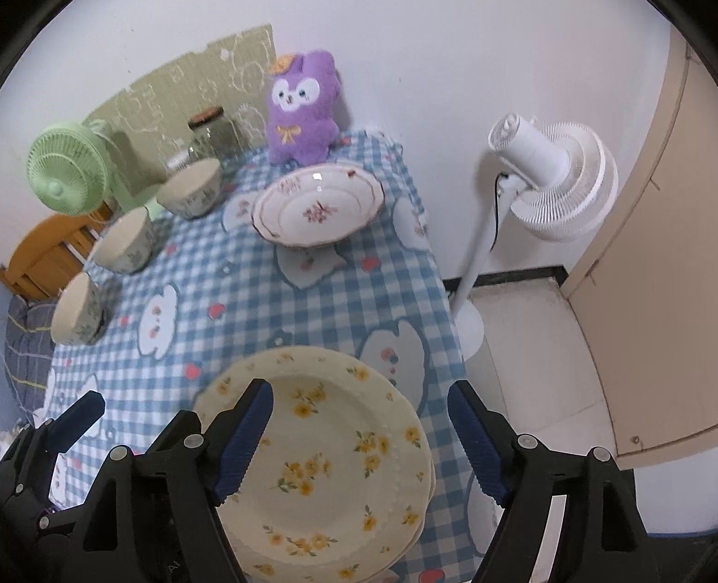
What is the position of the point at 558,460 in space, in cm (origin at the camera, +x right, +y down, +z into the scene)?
(6.0, 5.0, 5.8)

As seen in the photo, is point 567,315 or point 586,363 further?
point 567,315

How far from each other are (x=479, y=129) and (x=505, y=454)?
0.69 meters

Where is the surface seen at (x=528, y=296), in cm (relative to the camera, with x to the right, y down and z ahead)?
(75.4, 1.1, 109.5)

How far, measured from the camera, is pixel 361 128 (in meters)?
0.53

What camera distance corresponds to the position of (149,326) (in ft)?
1.01

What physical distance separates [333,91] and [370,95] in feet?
0.41

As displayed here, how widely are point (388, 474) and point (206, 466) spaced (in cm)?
15.7

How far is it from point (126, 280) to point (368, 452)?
469mm

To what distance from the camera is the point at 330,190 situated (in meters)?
0.40

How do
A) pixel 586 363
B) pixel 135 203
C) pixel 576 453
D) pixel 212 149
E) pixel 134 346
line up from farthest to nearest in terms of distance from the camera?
pixel 586 363, pixel 576 453, pixel 135 203, pixel 212 149, pixel 134 346

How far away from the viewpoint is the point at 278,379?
22.0 centimetres

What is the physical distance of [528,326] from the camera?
1.02 m

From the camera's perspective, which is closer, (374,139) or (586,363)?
(374,139)

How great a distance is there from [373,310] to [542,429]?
0.95 metres

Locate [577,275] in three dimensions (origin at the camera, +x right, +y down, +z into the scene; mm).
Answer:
(945, -88, 956)

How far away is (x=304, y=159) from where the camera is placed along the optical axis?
1.479 ft

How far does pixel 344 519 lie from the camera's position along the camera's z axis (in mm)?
166

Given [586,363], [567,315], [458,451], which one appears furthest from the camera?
[567,315]

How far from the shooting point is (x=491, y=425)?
0.08 m

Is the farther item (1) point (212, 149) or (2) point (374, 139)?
(2) point (374, 139)

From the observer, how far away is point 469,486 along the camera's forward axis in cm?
18.6

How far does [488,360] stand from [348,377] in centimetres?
92.0
